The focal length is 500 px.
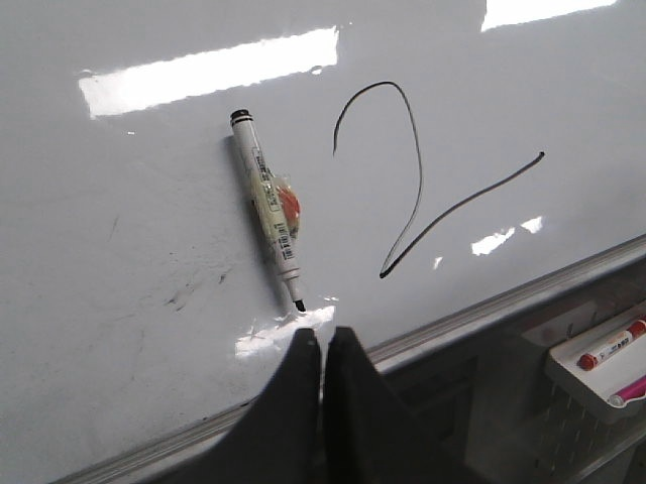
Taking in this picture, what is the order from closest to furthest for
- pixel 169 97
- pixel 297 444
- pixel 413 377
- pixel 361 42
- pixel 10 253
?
pixel 297 444, pixel 10 253, pixel 169 97, pixel 413 377, pixel 361 42

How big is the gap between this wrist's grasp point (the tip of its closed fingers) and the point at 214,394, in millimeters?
204

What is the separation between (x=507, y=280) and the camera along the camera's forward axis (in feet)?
1.276

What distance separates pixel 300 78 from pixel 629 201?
32.5 cm

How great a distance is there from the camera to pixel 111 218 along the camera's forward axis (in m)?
0.301

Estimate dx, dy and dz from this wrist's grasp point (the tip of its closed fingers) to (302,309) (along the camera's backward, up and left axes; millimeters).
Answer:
(-194, -21, 13)

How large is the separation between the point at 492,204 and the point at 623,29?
283mm

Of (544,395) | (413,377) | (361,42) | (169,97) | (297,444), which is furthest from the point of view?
(544,395)

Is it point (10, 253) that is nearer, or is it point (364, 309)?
point (10, 253)

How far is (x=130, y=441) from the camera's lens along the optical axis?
27.7 cm

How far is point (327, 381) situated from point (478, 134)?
0.358 m

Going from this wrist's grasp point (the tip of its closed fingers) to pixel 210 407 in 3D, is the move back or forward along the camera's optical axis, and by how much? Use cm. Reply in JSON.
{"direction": "forward", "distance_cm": 17.8}

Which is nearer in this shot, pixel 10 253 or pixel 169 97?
pixel 10 253

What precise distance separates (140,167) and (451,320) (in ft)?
0.780

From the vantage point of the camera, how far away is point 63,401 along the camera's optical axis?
0.270 meters

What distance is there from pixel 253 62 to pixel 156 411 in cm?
23.9

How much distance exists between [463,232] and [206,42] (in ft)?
0.773

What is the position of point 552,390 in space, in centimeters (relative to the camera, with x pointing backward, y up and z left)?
(-56.5, -19.0, -25.8)

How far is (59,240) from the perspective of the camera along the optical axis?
28.8 cm

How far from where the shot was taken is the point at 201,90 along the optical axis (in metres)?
0.340

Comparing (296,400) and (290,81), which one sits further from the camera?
(290,81)

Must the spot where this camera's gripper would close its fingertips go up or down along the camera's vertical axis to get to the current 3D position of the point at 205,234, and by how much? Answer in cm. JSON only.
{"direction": "up", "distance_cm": 2.5}

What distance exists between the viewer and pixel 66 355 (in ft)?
0.906

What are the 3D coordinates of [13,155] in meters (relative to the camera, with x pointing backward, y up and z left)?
(-0.290, 0.038, 0.179)

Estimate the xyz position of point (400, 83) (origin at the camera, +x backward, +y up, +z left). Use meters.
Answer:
(-0.402, 0.112, -0.062)

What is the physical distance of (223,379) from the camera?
0.986 feet

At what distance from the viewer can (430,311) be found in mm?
359
